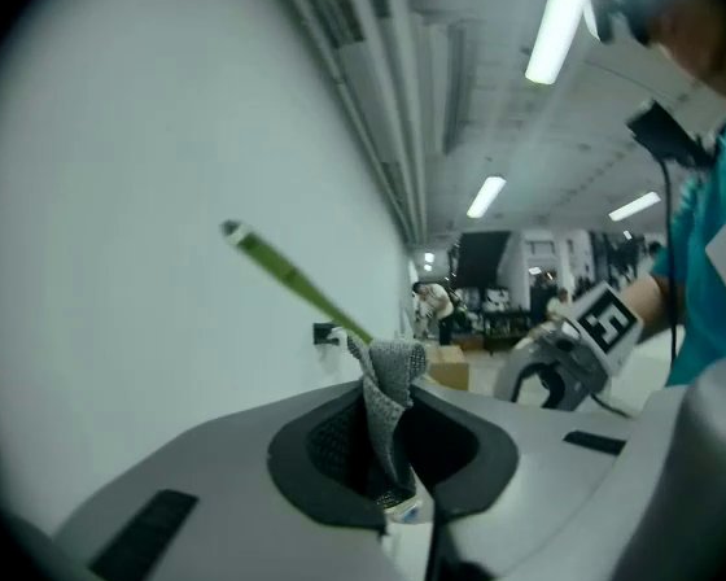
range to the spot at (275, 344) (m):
0.7
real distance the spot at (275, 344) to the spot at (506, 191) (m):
3.6
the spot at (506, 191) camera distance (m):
2.4
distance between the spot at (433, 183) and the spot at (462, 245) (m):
2.5
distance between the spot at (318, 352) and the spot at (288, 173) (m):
0.8
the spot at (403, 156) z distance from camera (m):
1.6
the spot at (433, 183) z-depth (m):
2.6
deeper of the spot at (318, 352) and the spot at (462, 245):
spot at (462, 245)
